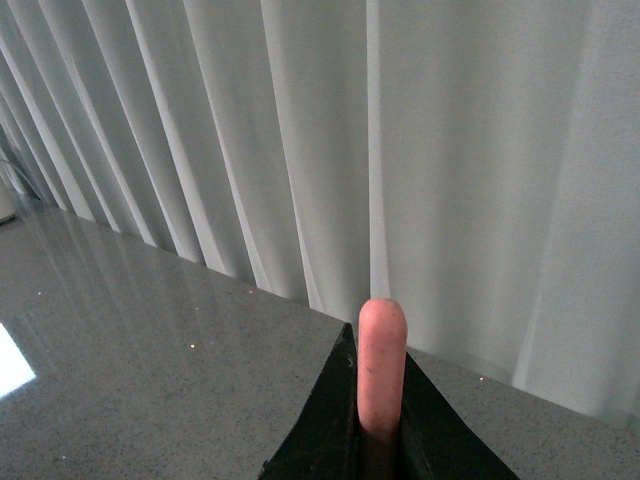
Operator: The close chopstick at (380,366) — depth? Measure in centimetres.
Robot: about 6.9 centimetres
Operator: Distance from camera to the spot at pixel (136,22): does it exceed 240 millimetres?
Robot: yes
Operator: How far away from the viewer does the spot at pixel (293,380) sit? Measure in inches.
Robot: about 21.2 inches
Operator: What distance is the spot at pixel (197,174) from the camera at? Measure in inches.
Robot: about 27.0 inches
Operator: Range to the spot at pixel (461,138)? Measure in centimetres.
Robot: about 40.4 centimetres
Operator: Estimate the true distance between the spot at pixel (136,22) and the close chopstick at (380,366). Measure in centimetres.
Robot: about 66.7 centimetres
